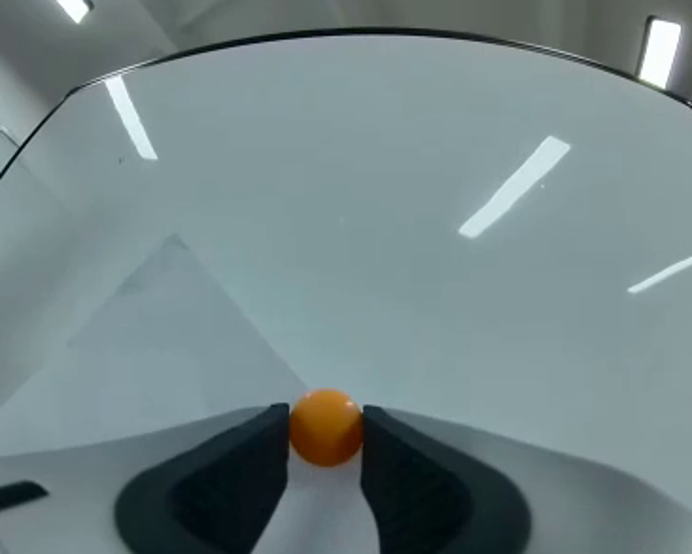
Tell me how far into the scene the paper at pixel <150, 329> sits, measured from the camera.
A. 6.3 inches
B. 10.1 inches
A
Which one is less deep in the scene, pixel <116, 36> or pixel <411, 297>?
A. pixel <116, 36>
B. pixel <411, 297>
B
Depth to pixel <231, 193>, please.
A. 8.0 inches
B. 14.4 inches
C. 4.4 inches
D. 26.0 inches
A
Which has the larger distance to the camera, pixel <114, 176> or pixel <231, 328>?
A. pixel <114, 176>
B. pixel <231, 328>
A
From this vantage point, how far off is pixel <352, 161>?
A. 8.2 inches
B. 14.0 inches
A
